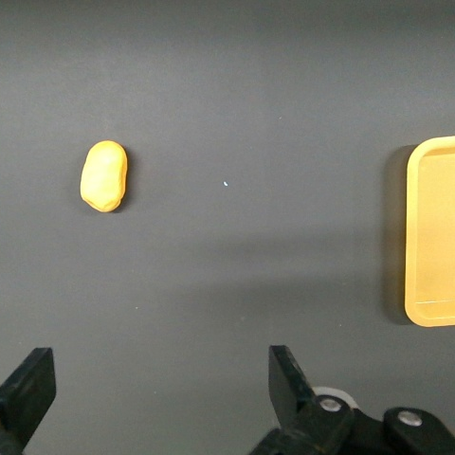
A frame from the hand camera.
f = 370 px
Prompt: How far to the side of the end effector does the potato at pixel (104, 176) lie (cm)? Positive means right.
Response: -9.4

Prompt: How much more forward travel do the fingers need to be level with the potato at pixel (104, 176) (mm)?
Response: 315

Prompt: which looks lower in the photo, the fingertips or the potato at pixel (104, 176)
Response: the fingertips

